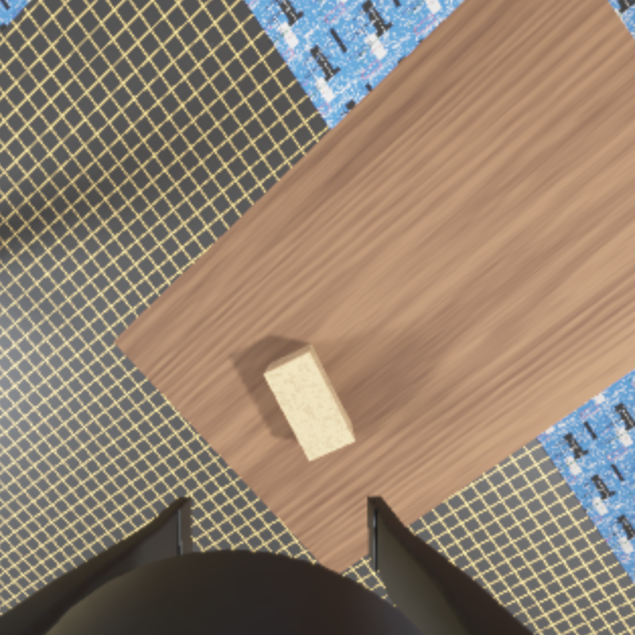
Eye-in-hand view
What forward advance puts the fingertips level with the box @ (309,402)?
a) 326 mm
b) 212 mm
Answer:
b
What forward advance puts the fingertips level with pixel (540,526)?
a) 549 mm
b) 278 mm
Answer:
b
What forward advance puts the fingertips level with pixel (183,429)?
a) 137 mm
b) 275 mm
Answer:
b
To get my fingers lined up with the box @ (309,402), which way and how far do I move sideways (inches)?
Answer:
Right: 0.5 in.
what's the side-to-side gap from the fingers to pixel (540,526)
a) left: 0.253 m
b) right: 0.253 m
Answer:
b
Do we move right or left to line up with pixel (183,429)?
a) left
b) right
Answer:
a
